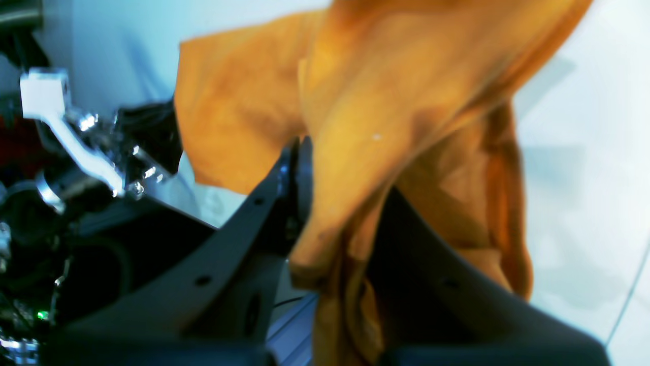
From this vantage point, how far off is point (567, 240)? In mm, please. 140mm
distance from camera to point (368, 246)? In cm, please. 8.1cm
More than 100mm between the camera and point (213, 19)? yes
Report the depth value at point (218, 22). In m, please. 0.237m
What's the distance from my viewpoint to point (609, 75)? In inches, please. 4.5in
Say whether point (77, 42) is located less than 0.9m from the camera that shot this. yes
